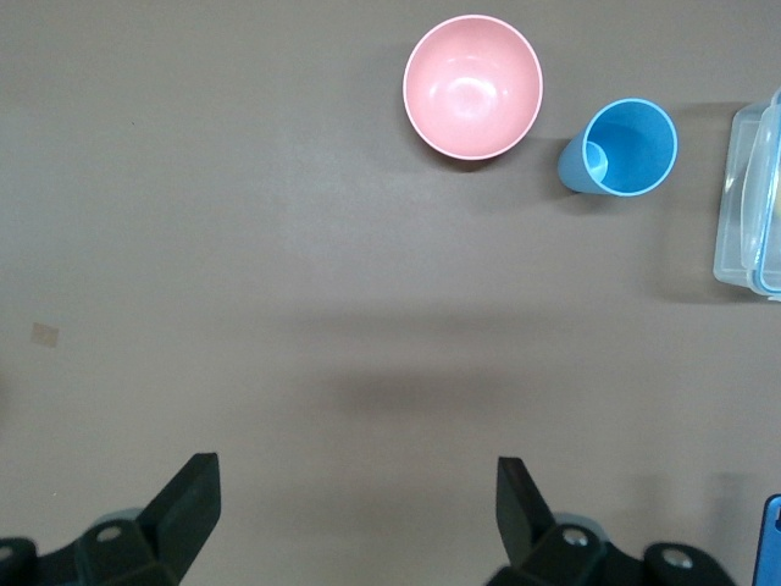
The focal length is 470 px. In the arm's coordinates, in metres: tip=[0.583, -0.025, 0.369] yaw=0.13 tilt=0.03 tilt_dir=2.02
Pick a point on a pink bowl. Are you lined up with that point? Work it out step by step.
Pink bowl: at (472, 86)
Where the gripper would land: (384, 319)
Offset right in the image ≈ 0.097 m
Offset up in the image ≈ 0.245 m
Image right, in the arm's axes = (cos(yaw), sin(yaw)) = (cos(0.13), sin(0.13)) = (0.992, 0.130)
Image up, in the arm's axes = (-sin(yaw), cos(yaw)) = (-0.130, 0.992)
Move = offset right × image right + offset up × image up = 0.097 × (0.992, 0.130) + 0.245 × (-0.130, 0.992) = (0.064, 0.256) m
Goal = tip + move = (0.583, -0.025) + (0.064, 0.256) = (0.647, 0.231) m
Distance to move = √(0.064² + 0.256²) = 0.264 m
Lined up (within 0.02 m)? 0.264 ≥ 0.02, so no
